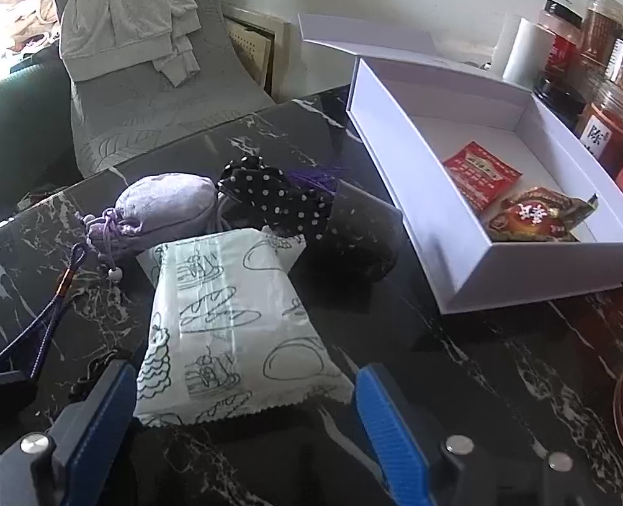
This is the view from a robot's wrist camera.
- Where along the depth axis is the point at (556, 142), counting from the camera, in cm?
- Maybe 34 centimeters.
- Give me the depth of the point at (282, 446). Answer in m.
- The point at (282, 446) sits about 0.16 meters away.
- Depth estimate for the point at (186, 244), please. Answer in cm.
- I'd say 17 centimeters.
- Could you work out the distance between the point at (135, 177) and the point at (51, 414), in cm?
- About 18 centimeters, straight-line.
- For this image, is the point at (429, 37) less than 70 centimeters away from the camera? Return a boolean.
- True
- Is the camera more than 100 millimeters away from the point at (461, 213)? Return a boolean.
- True
